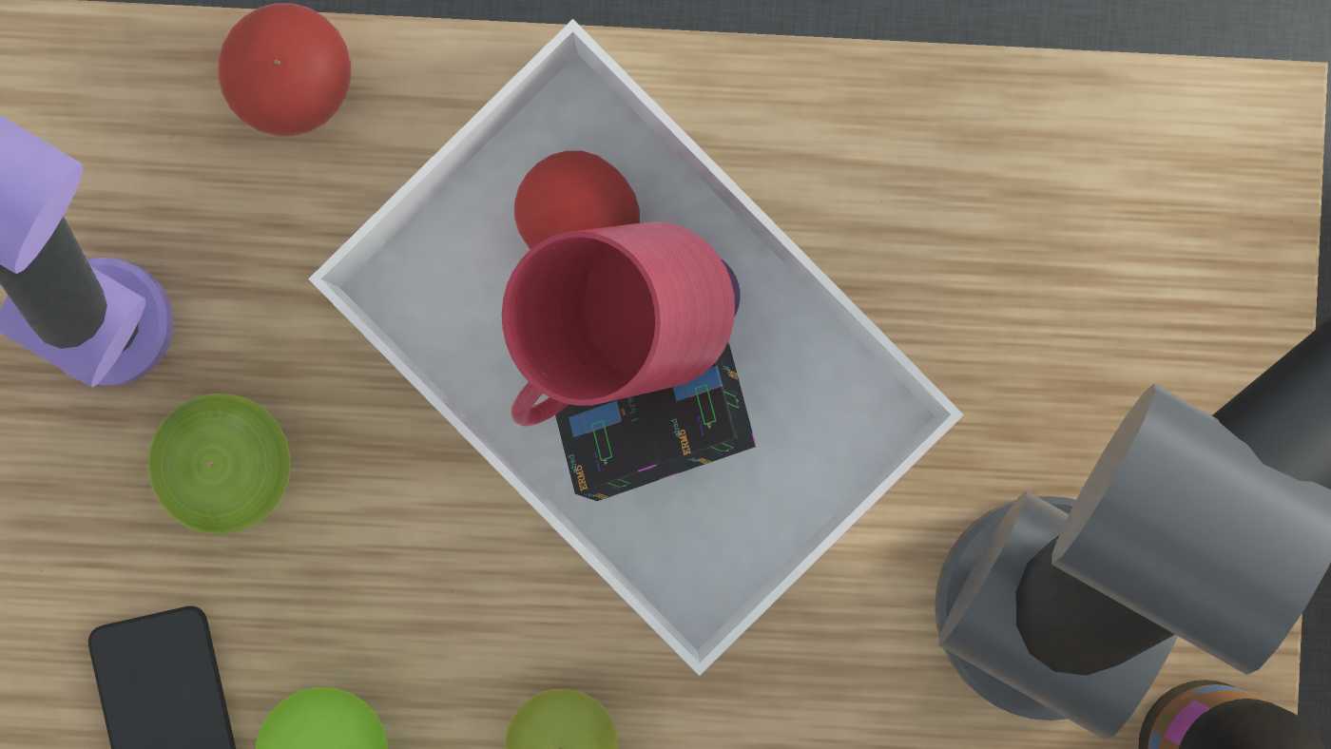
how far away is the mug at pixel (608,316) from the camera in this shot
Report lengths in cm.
201 cm
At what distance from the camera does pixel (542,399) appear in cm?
210 cm
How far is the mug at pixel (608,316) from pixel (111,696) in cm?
36 cm
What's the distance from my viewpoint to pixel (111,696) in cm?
209 cm
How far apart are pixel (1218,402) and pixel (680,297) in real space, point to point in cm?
36 cm
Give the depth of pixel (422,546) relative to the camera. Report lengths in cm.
210 cm
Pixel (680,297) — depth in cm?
192 cm
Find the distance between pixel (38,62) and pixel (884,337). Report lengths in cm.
52 cm
